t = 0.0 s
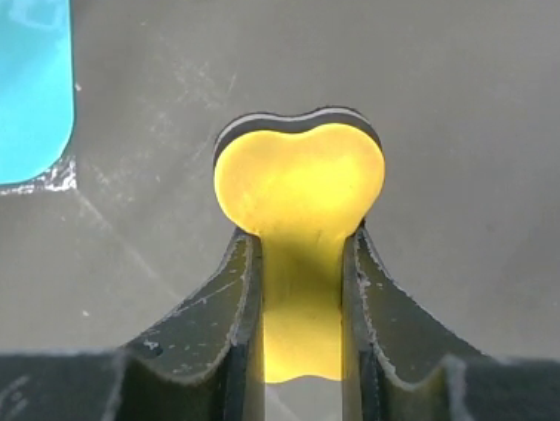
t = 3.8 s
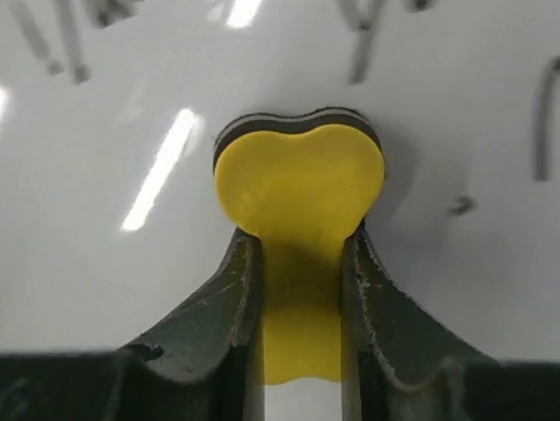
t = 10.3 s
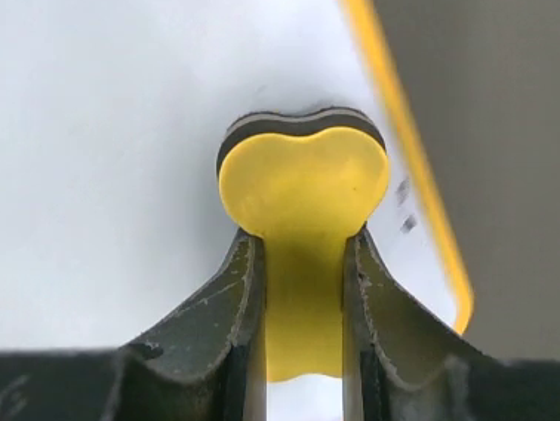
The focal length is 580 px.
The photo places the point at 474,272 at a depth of 235 mm.
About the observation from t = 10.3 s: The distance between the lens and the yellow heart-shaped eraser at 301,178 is 129 mm.
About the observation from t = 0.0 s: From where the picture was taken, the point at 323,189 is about 127 mm away.
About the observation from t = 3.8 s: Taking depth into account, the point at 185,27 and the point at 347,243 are 65 mm apart.
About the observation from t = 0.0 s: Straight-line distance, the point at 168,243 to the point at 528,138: 184 mm.
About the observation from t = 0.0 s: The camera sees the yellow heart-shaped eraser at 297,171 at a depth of 125 mm.
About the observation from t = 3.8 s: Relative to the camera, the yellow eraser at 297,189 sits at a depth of 127 mm.
